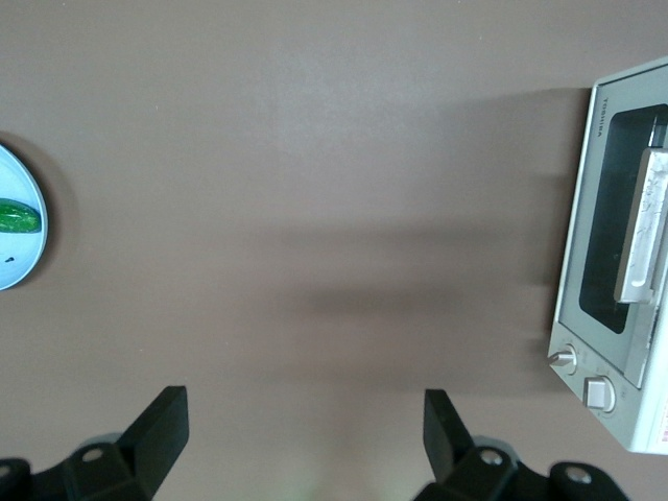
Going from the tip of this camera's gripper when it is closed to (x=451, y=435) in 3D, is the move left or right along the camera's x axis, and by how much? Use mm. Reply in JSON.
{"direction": "right", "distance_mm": 40}

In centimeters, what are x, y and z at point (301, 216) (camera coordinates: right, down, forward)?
(-5.1, -4.7, 54.5)

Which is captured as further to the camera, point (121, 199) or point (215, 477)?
point (215, 477)

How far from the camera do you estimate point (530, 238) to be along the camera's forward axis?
0.537m

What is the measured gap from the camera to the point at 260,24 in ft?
1.621

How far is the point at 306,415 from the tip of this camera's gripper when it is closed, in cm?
50.1

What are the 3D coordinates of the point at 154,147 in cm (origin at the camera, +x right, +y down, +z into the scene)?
(-24.5, -13.8, 53.3)

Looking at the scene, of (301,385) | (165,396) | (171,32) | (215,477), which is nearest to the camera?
(165,396)

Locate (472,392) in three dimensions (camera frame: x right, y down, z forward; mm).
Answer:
(198, 210, 592)

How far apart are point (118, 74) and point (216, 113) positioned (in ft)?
0.443

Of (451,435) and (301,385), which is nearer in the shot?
(451,435)

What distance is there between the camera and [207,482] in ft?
2.130

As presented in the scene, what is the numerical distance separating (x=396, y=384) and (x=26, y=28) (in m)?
0.685

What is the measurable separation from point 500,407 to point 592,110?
1.388 feet

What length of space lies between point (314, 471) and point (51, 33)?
0.718 m

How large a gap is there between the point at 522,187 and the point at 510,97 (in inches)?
4.48

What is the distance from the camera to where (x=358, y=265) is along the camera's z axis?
0.556 meters

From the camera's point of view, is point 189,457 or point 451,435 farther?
point 189,457

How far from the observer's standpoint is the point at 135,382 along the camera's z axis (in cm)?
61.4

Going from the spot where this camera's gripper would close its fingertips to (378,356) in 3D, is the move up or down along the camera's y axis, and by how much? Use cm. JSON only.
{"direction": "down", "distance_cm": 10.0}

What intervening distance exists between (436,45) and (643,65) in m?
0.216

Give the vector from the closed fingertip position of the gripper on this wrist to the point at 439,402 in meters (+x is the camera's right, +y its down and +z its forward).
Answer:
(0.041, -0.006, -0.030)

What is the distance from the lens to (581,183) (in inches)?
19.02

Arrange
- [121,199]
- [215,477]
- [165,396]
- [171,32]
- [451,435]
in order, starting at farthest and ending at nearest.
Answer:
[215,477]
[121,199]
[171,32]
[165,396]
[451,435]

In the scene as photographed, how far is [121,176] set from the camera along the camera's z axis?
0.544m

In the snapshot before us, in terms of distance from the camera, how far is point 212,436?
0.629 m

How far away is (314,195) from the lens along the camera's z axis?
1.764 feet
